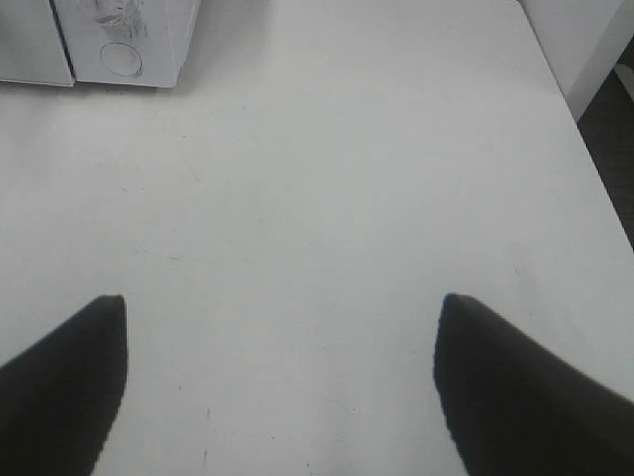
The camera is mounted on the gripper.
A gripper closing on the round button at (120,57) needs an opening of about 3.5 cm.
